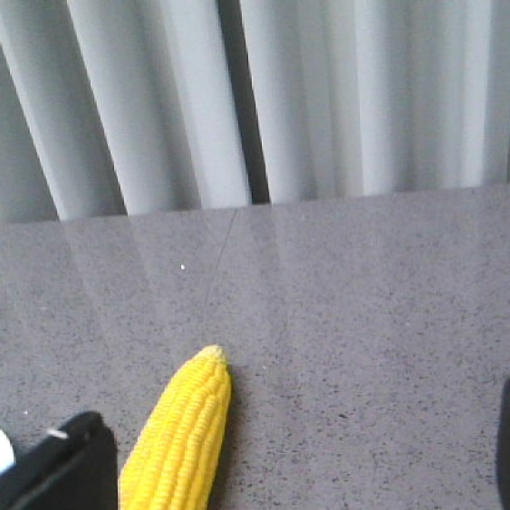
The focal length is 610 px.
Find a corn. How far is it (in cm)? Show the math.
Position in the image: (166, 478)
Edges: (127, 460), (212, 482)
Span in pixels = √((212 − 127)² + (482 − 460)²) = 88 px
Physical span ≈ 4.8 cm
Distance from the camera = focal length × physical span / span in pixels = 610 × 4.8 / 88 = 33.3 cm
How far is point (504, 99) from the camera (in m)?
0.65
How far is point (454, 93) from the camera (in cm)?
65.4
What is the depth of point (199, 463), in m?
0.34
